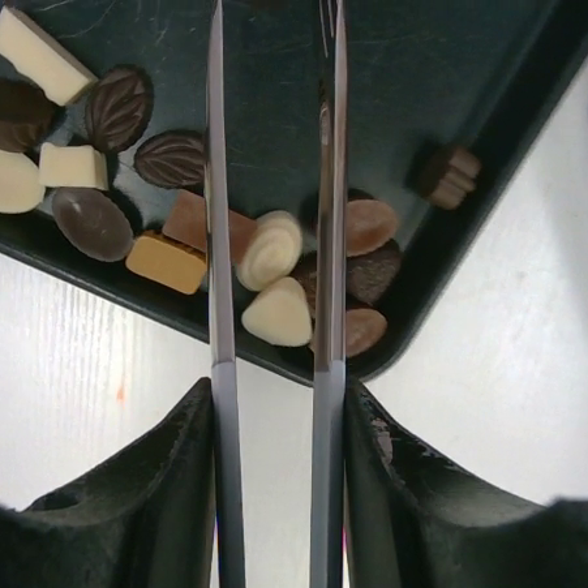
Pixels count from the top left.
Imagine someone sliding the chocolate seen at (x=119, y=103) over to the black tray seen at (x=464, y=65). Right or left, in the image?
Right.
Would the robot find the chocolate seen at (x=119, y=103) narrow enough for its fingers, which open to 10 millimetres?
Nope.
